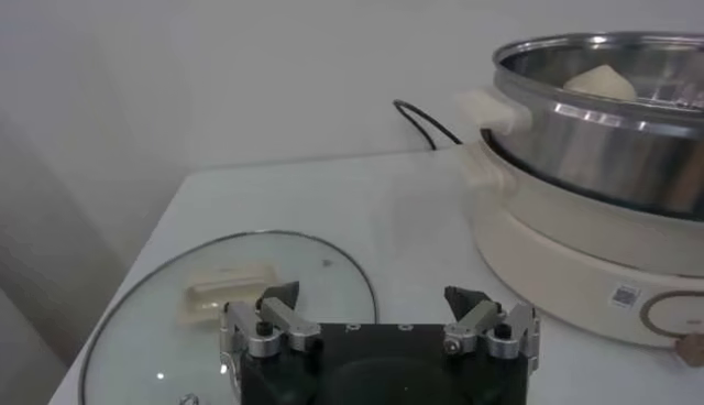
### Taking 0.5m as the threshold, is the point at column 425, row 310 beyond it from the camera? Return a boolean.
False

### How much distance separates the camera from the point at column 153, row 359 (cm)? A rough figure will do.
~33cm.

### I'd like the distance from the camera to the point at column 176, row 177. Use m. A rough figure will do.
~0.65m.

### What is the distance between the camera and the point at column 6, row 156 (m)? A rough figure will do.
~0.59m.

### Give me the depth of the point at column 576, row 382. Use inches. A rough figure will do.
~12in.

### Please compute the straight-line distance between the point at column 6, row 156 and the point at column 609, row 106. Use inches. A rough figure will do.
~32in.

